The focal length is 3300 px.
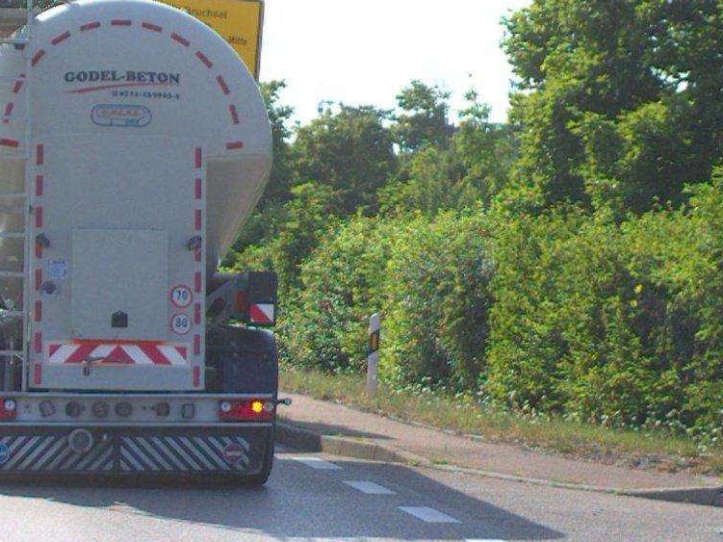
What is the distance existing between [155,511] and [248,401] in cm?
241

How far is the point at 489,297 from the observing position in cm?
3823

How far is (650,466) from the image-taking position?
28.2 meters

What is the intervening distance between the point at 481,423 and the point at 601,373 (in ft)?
4.24

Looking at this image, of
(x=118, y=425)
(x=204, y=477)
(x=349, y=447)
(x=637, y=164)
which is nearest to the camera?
(x=118, y=425)

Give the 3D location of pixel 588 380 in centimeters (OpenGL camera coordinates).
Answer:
(226, -109, -3279)

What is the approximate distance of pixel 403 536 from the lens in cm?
2088

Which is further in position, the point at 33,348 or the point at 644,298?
the point at 644,298

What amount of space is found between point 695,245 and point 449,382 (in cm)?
770

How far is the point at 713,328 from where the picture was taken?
31.5 meters

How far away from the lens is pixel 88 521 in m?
21.8

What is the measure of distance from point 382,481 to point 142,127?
3628 millimetres

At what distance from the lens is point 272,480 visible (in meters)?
25.2

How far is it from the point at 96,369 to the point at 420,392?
43.2ft

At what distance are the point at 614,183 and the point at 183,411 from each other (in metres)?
15.8

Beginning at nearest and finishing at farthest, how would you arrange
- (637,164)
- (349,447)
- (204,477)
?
(204,477)
(349,447)
(637,164)

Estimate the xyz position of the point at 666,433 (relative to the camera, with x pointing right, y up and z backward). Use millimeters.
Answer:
(2854, -1515, -30848)

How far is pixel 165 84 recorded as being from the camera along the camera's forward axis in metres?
25.2

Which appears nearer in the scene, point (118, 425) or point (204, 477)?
point (118, 425)

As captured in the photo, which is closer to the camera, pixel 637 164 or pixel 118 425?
pixel 118 425

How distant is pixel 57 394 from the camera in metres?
24.8

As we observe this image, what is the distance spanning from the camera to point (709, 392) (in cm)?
3065

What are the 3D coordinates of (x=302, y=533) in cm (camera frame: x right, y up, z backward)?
(-38, -167, -2113)
